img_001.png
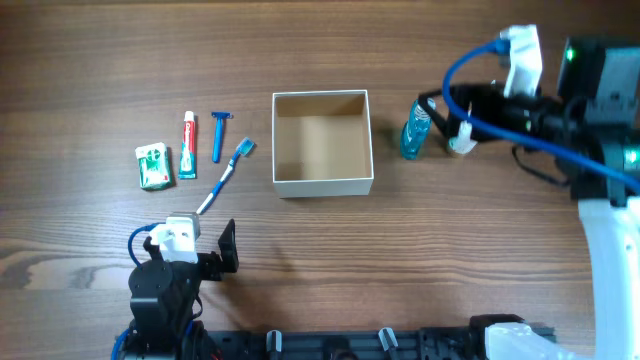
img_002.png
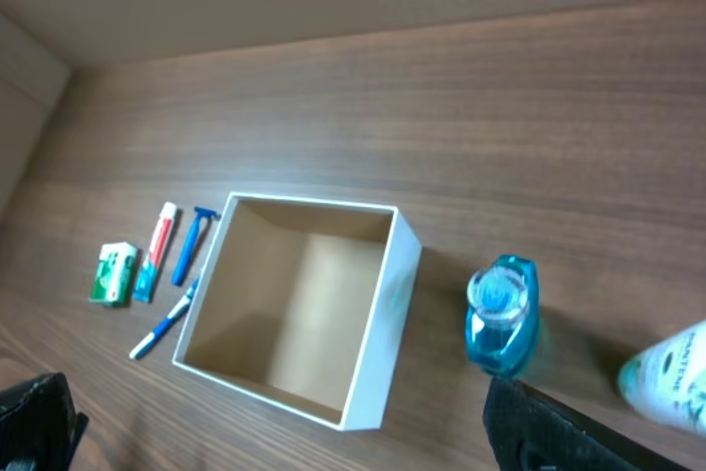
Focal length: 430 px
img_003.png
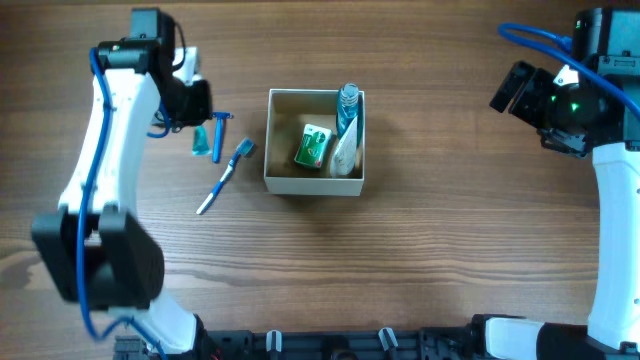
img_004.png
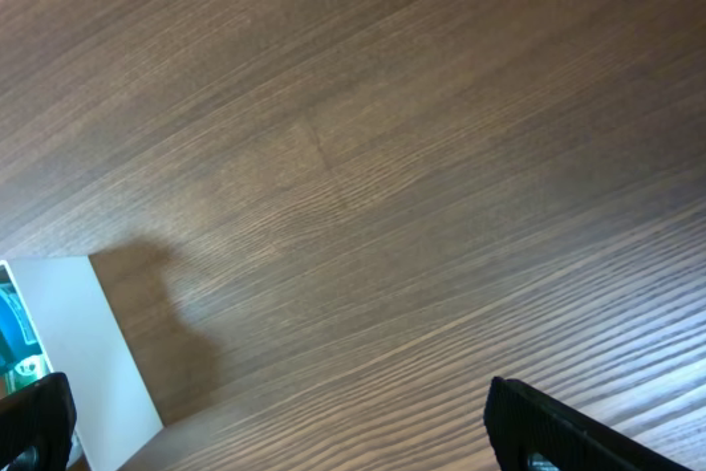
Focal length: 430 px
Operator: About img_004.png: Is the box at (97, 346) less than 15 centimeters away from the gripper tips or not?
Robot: no
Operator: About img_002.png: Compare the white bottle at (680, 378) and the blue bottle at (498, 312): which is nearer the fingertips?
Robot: blue bottle
